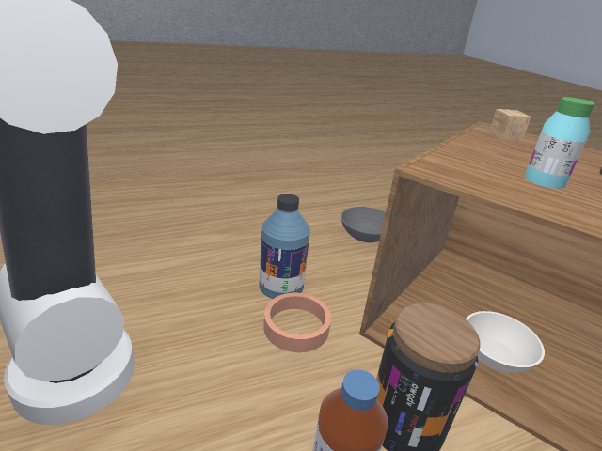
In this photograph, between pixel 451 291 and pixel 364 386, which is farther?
pixel 451 291

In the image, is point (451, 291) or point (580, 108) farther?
point (451, 291)

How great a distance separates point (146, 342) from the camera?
531 millimetres

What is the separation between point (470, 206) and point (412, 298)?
0.202m

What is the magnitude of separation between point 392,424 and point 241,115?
4.006ft

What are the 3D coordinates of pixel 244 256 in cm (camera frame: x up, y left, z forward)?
(-5.4, 9.7, 71.3)

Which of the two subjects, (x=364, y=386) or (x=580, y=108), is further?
(x=580, y=108)

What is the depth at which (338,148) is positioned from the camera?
1.230 m

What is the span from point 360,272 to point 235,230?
248mm

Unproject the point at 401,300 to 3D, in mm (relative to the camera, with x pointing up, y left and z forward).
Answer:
(-115, -154, 640)

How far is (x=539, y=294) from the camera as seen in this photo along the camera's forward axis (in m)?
0.684

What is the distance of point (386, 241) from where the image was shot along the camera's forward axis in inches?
19.70

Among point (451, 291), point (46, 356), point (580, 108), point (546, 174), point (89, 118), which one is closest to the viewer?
point (89, 118)

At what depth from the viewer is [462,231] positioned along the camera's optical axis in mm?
744

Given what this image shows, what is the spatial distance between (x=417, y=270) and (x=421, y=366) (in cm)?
32.7

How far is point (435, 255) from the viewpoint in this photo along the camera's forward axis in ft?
2.438

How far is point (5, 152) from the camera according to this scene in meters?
0.317

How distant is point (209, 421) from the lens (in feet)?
1.461

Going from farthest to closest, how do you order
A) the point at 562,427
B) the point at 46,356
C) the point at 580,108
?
the point at 562,427 > the point at 580,108 > the point at 46,356

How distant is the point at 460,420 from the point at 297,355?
0.203 meters

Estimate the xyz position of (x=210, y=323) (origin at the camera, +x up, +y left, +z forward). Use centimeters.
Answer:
(-13.4, 12.4, 57.0)

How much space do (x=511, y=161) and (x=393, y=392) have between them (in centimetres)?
31.4

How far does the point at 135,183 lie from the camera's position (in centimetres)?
91.7
